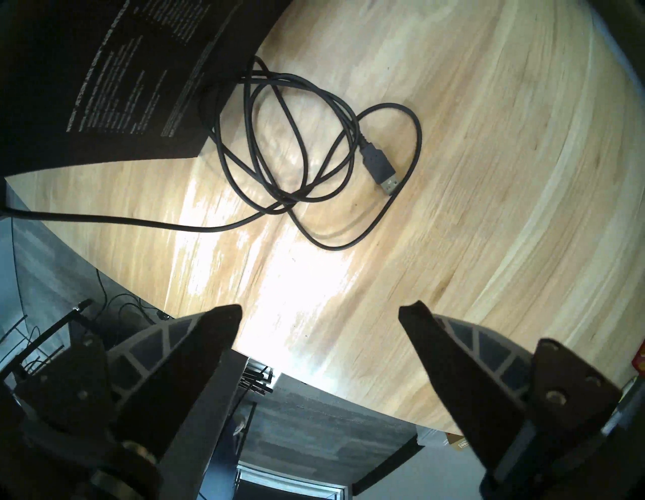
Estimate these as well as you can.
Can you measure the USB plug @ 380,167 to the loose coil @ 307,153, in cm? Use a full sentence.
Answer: A straight line from the USB plug @ 380,167 to the loose coil @ 307,153 would be 5.3 centimeters long.
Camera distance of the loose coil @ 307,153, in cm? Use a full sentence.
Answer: The distance between the lens and the loose coil @ 307,153 is 17.6 centimeters.
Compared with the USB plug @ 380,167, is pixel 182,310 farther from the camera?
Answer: yes
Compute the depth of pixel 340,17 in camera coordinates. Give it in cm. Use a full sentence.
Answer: The camera sees pixel 340,17 at a depth of 14.5 centimeters.
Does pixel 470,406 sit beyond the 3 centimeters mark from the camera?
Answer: yes
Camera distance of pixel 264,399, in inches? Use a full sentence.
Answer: The estimated depth of pixel 264,399 from the camera is 50.6 inches.
